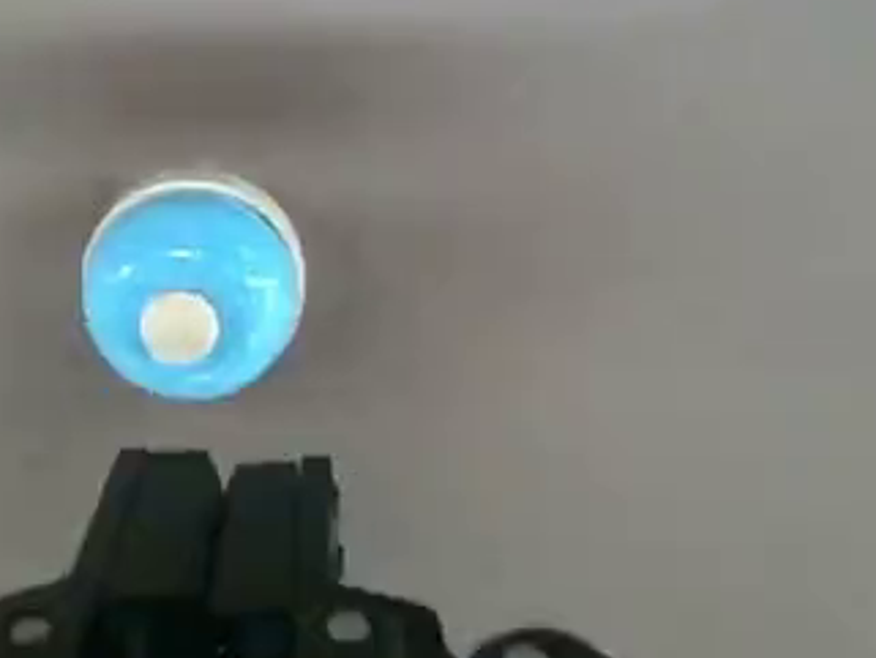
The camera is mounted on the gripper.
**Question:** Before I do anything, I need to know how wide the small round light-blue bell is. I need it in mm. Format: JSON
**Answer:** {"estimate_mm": 61}

